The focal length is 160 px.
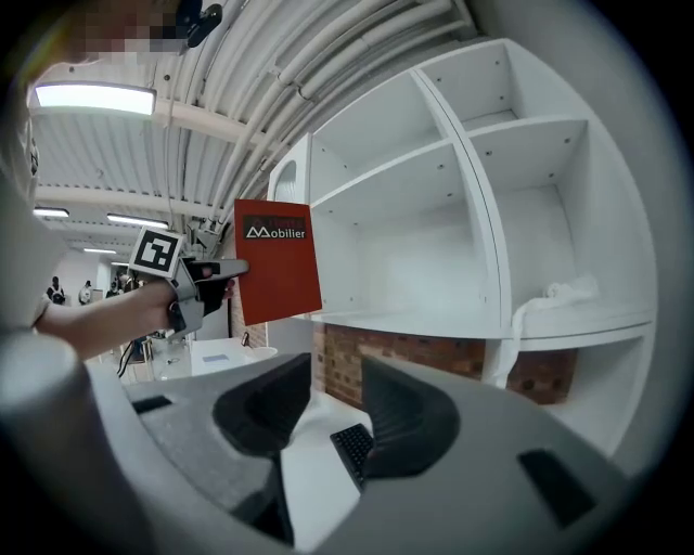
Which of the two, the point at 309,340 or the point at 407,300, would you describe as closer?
the point at 407,300

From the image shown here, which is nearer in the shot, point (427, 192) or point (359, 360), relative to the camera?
point (427, 192)

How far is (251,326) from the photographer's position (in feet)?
5.175

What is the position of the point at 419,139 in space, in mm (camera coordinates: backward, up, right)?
(-456, 497, 276)

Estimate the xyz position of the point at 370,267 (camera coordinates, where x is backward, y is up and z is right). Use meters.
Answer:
(-0.588, 0.036, 0.101)

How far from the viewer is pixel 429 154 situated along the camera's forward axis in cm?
24.4

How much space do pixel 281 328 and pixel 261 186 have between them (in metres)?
1.725

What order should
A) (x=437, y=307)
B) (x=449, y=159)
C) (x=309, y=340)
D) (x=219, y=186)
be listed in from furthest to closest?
1. (x=219, y=186)
2. (x=309, y=340)
3. (x=437, y=307)
4. (x=449, y=159)

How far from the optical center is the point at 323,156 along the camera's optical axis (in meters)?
0.527

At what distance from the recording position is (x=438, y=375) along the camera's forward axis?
70 mm

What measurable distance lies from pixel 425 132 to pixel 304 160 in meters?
0.445

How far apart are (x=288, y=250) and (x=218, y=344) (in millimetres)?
1945

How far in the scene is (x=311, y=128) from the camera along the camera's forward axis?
0.998 metres

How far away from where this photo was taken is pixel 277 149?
1.105 metres

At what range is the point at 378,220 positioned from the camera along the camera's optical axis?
0.541 metres

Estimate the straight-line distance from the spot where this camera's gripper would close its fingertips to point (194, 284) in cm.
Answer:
22.6

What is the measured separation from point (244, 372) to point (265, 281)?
26.7 cm

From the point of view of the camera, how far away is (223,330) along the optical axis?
6.791ft

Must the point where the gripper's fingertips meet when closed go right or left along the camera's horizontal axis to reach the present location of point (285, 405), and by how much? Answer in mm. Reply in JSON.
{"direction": "left", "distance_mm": 26}

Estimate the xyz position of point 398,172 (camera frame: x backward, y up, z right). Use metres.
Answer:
(-0.304, 0.222, 0.119)

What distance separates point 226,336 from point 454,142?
9.621 feet

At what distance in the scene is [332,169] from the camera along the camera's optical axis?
0.553 meters

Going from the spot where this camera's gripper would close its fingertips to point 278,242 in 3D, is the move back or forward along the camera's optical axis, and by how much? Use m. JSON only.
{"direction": "forward", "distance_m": 0.228}

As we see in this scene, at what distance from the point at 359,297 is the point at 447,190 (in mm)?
439

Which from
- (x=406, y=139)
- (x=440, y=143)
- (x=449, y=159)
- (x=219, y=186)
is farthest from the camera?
(x=219, y=186)

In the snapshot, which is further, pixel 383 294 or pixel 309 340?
pixel 309 340

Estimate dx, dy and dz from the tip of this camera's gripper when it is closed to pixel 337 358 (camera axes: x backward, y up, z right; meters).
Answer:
(-0.647, -0.345, -0.016)
